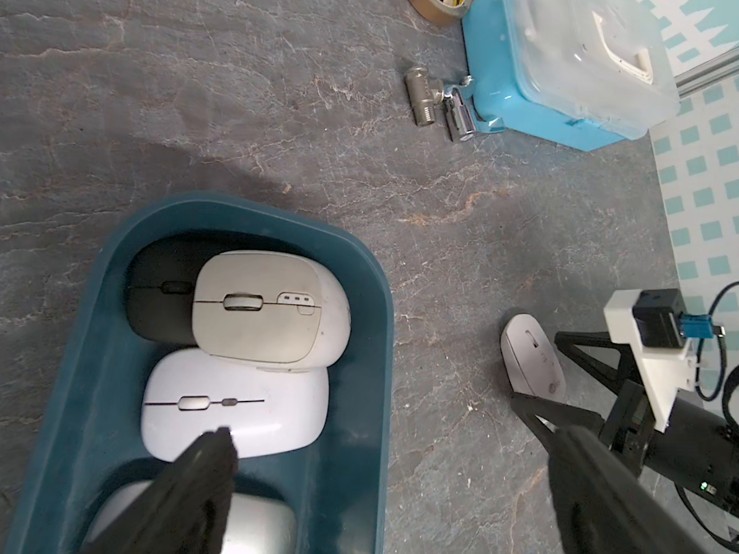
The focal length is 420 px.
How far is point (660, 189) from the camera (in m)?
0.750
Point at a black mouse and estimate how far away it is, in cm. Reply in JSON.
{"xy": [166, 265], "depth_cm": 24.0}
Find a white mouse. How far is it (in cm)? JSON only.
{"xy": [203, 391], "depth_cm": 23.3}
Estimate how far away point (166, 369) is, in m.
0.231
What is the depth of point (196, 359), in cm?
23.8
